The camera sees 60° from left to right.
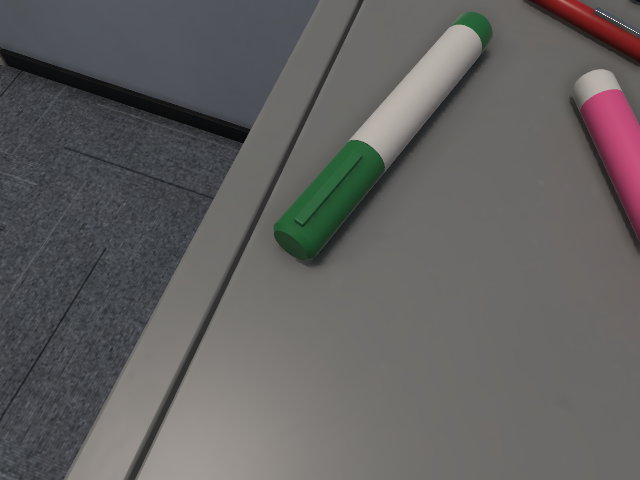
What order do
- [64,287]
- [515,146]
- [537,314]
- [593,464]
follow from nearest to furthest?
[593,464] < [537,314] < [515,146] < [64,287]

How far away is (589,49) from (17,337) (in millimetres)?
1038

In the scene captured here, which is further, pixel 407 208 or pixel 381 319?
pixel 407 208

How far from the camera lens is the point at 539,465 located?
16.8cm

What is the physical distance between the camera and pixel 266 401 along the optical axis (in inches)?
6.79

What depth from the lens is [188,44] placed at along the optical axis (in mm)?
1030

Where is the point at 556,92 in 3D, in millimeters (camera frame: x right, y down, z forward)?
(103, -64, 240)

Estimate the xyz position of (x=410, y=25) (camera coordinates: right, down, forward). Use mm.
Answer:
(42, -99, 254)

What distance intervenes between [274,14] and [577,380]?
84.3 cm

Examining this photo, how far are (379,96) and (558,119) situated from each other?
7.6cm

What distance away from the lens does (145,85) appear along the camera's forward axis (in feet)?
3.895

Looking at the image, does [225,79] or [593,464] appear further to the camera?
[225,79]

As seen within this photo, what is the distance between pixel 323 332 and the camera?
0.603 ft

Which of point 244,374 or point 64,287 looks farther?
point 64,287

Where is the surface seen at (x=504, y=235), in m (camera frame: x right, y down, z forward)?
(0.069, -0.002, 0.205)

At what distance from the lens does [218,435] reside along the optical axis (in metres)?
0.167

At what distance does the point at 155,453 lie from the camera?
6.44 inches

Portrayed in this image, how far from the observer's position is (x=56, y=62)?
4.035ft

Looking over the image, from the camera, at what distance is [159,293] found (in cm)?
105.3

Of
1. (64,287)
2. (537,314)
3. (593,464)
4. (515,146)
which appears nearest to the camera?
(593,464)

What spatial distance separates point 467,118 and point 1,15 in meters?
1.249

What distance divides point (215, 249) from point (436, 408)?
0.093m

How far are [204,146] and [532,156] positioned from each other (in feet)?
3.494
